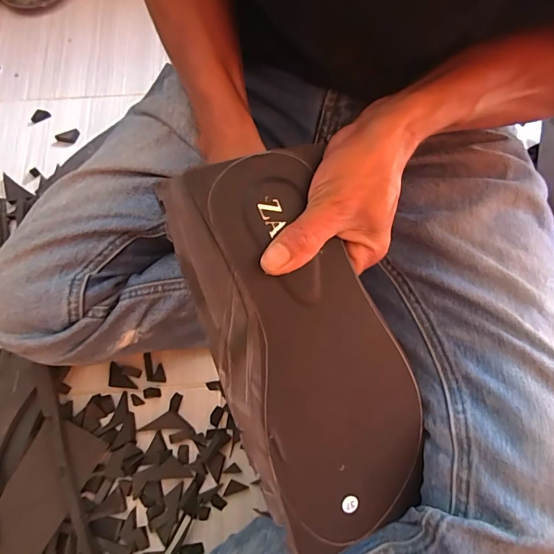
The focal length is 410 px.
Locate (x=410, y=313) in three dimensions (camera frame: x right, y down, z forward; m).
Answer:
(0.103, 0.028, 0.305)

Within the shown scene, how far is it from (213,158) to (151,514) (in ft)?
1.14

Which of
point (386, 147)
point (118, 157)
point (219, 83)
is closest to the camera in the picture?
point (386, 147)

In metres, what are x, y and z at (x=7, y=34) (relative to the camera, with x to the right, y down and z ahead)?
(-0.387, -0.351, 0.625)

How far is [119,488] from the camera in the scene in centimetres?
41.7

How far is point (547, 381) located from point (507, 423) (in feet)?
0.12

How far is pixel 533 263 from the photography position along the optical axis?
289 millimetres

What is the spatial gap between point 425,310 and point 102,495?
0.37 meters

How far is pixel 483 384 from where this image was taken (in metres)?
0.25

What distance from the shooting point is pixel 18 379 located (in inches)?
17.27

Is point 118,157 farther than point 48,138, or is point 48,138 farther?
point 48,138

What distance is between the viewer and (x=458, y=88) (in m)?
0.26

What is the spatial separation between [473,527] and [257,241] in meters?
0.20

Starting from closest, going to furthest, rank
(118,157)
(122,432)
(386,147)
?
1. (386,147)
2. (118,157)
3. (122,432)

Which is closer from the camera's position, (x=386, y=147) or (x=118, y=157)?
(x=386, y=147)

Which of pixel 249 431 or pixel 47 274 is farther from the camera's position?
pixel 47 274

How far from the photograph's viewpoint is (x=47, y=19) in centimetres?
62.3

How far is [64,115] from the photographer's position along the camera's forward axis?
57.2 centimetres

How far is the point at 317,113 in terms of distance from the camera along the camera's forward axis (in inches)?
13.81

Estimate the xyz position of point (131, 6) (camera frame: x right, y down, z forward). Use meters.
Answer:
(-0.209, -0.393, 0.618)

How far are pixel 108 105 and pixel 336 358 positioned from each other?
506mm

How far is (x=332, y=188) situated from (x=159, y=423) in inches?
12.88

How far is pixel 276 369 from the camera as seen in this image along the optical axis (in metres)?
0.25
